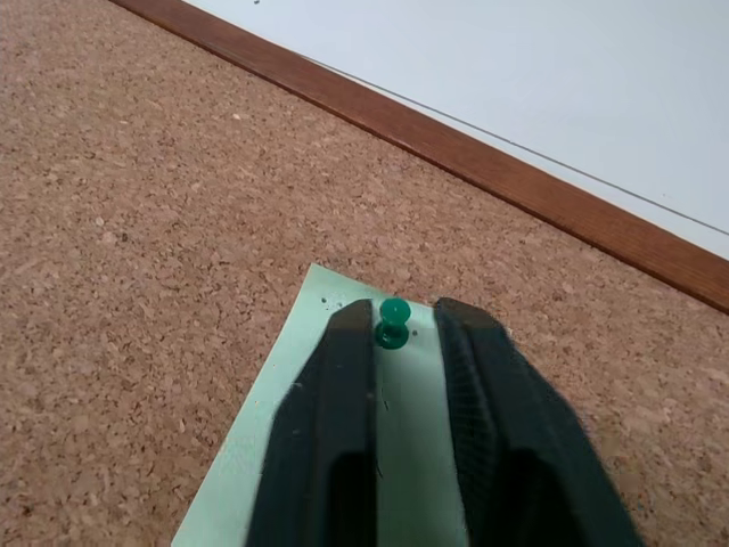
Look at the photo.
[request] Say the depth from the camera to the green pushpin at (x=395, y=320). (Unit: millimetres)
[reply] About 99 millimetres
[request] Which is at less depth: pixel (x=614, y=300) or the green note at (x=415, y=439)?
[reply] The green note at (x=415, y=439)
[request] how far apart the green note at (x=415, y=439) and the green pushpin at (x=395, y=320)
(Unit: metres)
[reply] About 0.025 metres
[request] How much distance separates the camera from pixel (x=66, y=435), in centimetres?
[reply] About 8.8 centimetres
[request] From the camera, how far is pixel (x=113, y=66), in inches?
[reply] About 6.3 inches
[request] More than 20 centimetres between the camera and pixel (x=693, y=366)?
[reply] No
